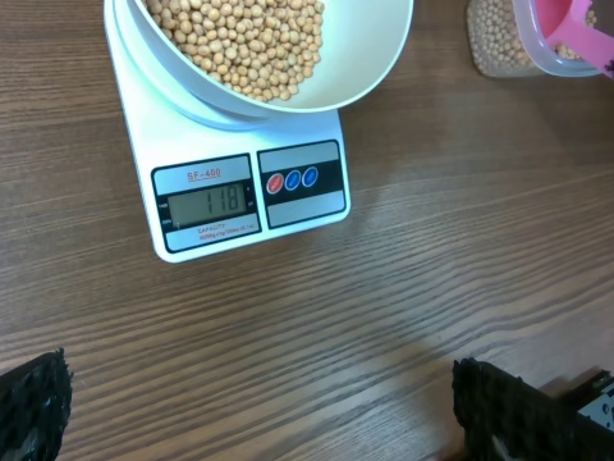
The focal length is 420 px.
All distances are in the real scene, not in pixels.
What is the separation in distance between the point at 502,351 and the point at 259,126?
33.2cm

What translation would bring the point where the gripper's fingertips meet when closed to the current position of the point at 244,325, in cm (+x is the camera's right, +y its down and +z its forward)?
(-3.7, 3.5, 20.4)

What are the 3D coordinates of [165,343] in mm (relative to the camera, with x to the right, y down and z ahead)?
(-95, 76, 272)

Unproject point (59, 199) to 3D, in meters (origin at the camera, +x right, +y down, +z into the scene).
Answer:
(-0.152, -0.019, 0.243)

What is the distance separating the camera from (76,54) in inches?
9.77

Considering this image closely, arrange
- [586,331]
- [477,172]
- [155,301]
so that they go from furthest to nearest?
[586,331]
[477,172]
[155,301]

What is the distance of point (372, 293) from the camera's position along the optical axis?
1.162ft

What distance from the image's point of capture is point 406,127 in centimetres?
37.4

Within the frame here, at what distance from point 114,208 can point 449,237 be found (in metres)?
0.292

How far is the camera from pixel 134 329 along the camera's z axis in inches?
10.34

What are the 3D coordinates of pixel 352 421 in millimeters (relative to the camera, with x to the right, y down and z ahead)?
(36, 156, 342)

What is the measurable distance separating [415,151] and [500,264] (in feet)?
0.496

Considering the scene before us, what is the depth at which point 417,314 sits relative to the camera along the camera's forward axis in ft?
1.236

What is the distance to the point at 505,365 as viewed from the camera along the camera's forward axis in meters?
0.431

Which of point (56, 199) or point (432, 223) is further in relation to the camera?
point (432, 223)

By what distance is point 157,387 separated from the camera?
269mm

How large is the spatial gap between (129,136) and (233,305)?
0.134 m

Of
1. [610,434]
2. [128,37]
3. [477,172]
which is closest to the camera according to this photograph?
[610,434]

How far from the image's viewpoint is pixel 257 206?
0.944 ft

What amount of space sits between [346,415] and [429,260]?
0.500 feet

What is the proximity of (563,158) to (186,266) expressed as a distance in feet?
1.412

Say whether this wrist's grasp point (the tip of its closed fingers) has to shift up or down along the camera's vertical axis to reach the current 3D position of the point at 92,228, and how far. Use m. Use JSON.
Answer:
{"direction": "up", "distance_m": 0.035}

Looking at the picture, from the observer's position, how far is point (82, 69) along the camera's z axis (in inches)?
9.84

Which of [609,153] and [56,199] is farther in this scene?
[609,153]

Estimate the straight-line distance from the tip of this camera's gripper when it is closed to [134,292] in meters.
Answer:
0.198

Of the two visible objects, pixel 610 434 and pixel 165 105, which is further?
pixel 165 105

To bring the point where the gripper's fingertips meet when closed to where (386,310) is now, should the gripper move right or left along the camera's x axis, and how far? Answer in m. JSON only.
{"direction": "right", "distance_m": 0.076}
